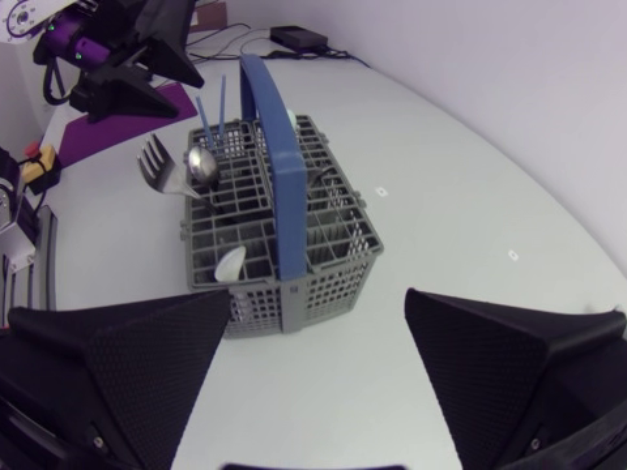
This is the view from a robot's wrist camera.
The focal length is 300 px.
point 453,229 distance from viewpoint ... 40.9 centimeters
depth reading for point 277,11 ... 112.8 centimeters
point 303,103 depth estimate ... 62.0 centimeters
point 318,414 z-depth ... 24.6 centimeters
